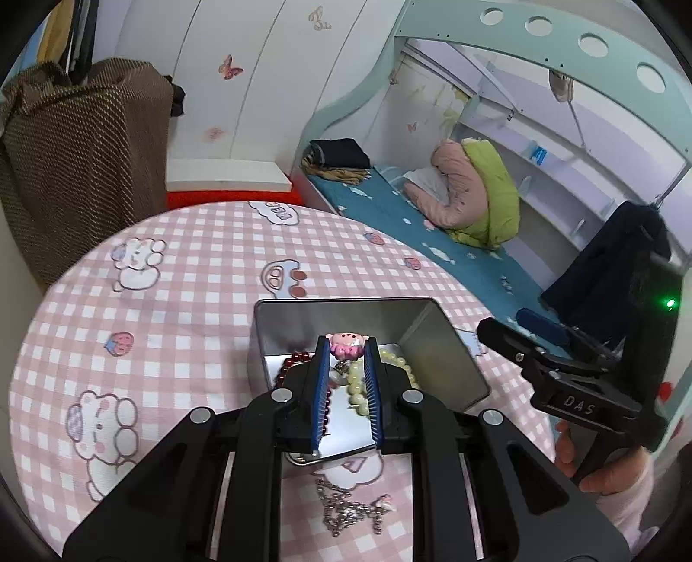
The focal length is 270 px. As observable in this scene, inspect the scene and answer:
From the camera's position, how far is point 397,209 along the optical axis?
131.0 cm

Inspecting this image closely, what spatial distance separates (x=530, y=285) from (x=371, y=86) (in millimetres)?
1492

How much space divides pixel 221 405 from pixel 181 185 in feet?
3.606

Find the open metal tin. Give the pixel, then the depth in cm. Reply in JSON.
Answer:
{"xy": [435, 346], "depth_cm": 20.4}

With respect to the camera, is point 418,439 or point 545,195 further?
point 545,195

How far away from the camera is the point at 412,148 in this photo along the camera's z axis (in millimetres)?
1697

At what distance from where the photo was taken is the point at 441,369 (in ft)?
0.643

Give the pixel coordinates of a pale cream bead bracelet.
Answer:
(356, 381)

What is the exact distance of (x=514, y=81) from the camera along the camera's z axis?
122.1cm

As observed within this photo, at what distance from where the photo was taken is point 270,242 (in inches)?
11.81

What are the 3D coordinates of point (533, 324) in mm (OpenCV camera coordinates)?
(174, 44, 200)

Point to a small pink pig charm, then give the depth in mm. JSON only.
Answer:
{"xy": [344, 344], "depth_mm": 125}

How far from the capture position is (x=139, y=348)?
0.489ft

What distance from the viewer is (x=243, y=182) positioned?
3.521 feet

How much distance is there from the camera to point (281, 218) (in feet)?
1.130

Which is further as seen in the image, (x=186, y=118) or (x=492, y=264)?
(x=492, y=264)

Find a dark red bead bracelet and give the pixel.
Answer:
(281, 372)

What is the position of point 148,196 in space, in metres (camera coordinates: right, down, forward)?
(-0.607, -0.249, 0.620)

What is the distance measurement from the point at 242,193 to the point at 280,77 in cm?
64.1

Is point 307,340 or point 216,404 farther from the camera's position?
point 307,340

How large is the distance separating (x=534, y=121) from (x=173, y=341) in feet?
6.822
